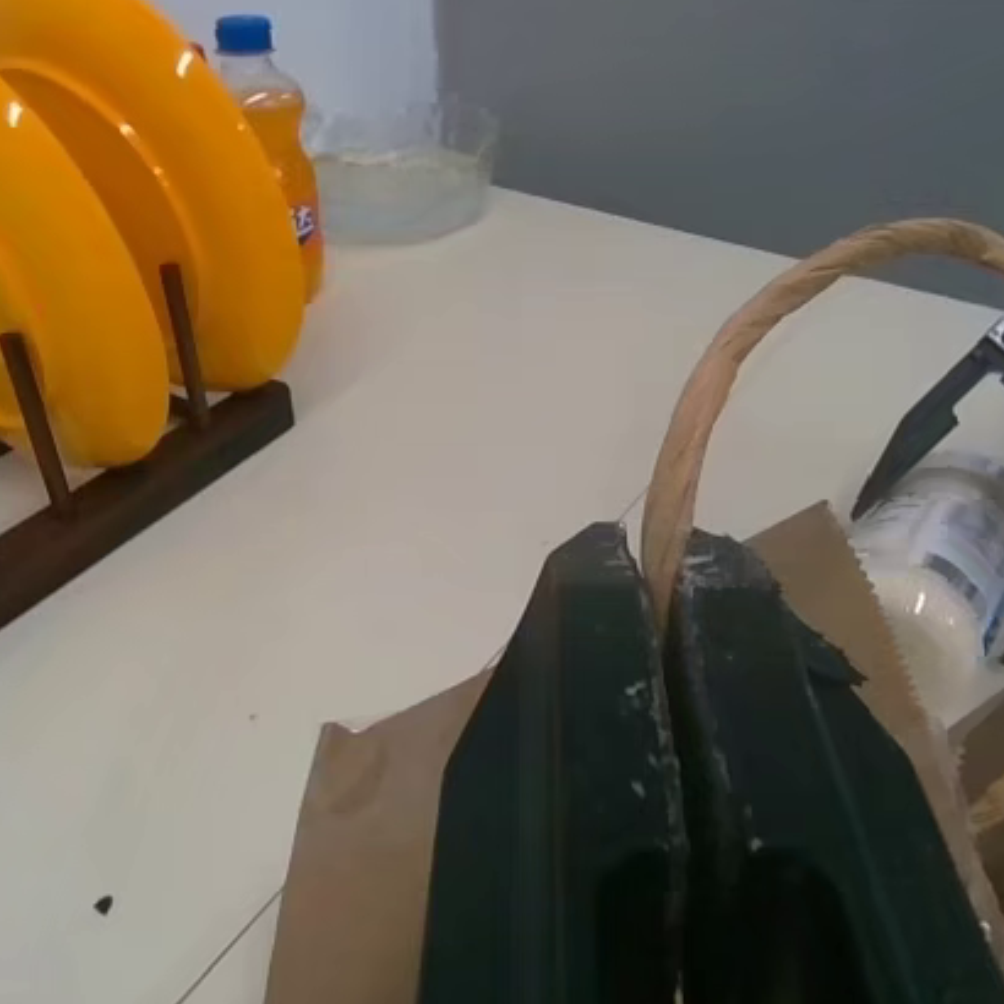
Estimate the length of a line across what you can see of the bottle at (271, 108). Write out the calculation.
Actual span ≈ 13.5 cm
Edge pixels: (235, 15), (323, 241)
Span in the image = √((323 − 235)² + (241 − 15)²) = 243 px
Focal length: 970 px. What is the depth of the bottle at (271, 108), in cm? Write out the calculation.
Depth = focal length × actual span ÷ span in the image = 970 × 13.5 ÷ 243 = 53.9 cm
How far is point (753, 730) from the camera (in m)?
0.064
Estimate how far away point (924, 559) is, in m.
0.302
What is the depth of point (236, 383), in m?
0.431
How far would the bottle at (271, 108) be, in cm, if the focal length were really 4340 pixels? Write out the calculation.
Depth = focal length × actual span ÷ span in the image = 4340 × 13.5 ÷ 243 = 241.1 cm
